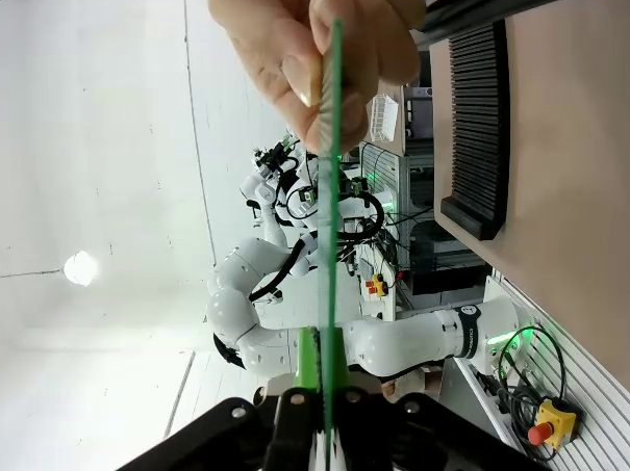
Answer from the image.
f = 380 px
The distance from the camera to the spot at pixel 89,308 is 475 centimetres.
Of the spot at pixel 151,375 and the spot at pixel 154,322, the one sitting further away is the spot at pixel 154,322.
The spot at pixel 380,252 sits 219 centimetres from the camera.
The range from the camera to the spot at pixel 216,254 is 517 centimetres.
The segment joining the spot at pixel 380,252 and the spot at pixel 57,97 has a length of 466 centimetres.
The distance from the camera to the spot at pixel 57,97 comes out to 396 centimetres.
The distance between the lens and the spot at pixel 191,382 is 355 centimetres.
